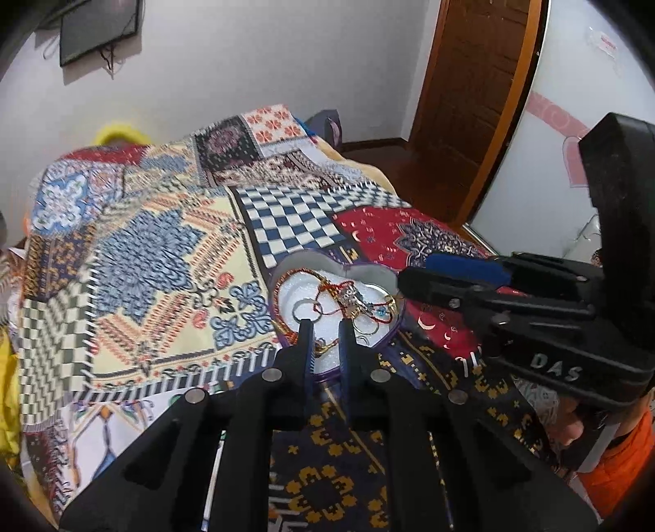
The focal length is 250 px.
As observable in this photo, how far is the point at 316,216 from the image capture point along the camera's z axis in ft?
0.90

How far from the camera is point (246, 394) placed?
6.7cm

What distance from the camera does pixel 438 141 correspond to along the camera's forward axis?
1.64 m

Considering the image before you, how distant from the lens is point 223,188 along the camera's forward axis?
0.29m

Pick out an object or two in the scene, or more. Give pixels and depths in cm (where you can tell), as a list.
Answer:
- patchwork bedspread (163, 262): 19.2 cm
- silver ring (304, 306)
- heart-shaped purple tin (380, 275): 19.0 cm
- wooden door (475, 102): 122.3 cm
- red thread bracelet (333, 291)

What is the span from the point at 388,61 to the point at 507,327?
6.268 ft

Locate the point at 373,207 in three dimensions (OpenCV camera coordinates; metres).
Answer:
(0.056, -0.069, 0.300)

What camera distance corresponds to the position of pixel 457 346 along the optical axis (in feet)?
0.57

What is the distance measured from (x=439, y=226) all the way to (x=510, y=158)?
2.968 ft

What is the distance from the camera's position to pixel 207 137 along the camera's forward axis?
0.54m

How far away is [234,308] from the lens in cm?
19.2

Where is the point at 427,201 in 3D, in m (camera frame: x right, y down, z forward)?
(0.629, -0.400, 1.483)

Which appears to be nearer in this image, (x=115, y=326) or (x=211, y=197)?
(x=115, y=326)

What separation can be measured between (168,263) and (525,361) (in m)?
0.25

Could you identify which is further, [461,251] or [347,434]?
[461,251]

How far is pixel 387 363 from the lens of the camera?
0.17m

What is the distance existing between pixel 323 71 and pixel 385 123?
2.474 feet

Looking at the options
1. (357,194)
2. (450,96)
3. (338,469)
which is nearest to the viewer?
(338,469)
